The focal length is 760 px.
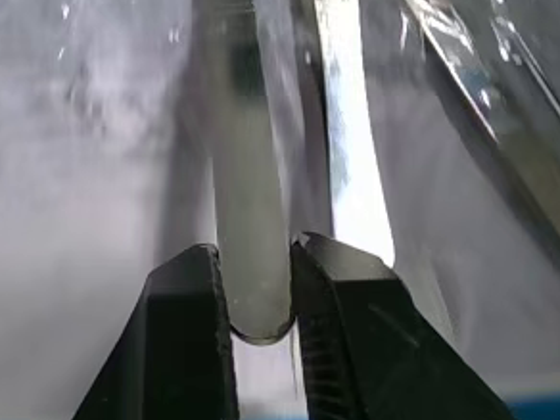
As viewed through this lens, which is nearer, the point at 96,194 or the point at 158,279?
the point at 158,279

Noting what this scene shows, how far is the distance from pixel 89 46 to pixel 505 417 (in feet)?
0.351

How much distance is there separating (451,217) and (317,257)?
0.193 feet

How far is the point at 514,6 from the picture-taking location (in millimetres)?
163

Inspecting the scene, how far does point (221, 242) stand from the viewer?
11.1 cm

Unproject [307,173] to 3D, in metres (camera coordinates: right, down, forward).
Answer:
(0.005, -0.007, 0.140)

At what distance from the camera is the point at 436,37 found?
0.157 meters

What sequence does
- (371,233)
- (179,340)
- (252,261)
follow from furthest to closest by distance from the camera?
(371,233) > (252,261) > (179,340)

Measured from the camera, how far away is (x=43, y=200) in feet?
0.427

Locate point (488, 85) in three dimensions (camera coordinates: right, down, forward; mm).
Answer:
(41, -25, 154)

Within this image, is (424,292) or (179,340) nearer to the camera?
(179,340)

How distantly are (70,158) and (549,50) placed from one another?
9.9 centimetres

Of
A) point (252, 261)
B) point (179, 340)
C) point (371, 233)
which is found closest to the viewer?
point (179, 340)

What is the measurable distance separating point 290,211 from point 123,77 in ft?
0.135

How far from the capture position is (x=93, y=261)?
5.02 inches

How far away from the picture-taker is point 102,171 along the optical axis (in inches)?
5.28

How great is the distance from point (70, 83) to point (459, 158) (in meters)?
0.075

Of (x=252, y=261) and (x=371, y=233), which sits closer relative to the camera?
(x=252, y=261)

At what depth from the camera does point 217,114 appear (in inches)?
4.84

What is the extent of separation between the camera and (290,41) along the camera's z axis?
0.151 metres

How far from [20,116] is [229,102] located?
41 millimetres

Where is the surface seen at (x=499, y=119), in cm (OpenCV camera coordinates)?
(4.2, -1.8, 15.1)

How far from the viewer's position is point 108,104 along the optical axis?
13.9 centimetres
